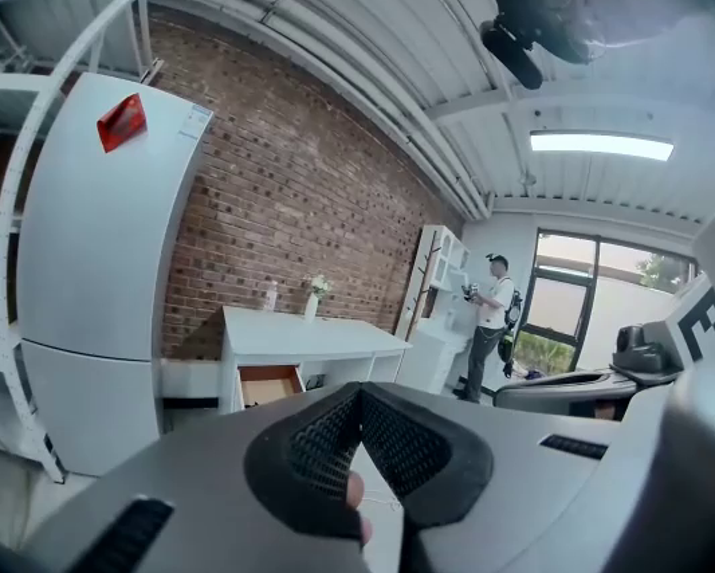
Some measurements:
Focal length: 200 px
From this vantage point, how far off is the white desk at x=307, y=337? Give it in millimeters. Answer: ~1078 mm
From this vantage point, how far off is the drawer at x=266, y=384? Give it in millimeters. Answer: ~860 mm
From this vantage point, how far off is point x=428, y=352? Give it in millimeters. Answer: ~1884 mm
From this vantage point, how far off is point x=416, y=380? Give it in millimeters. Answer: ~1914 mm
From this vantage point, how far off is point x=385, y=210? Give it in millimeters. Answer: ~1838 mm
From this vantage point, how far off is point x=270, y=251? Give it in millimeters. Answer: ~1238 mm
